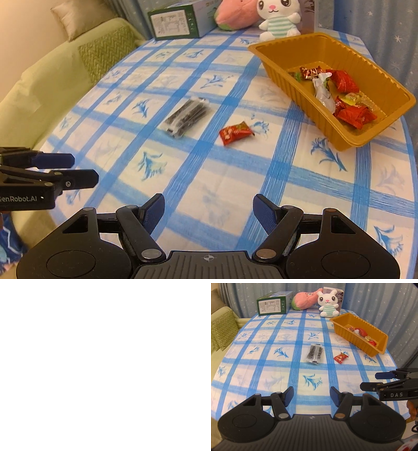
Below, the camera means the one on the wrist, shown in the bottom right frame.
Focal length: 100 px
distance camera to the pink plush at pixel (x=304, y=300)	20.9 in
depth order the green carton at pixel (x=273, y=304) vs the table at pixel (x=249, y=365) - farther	The green carton
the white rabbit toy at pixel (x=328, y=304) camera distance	19.3 in
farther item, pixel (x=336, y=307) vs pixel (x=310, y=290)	Pixel (x=310, y=290)
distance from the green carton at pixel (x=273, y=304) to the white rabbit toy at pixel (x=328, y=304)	13.4 in
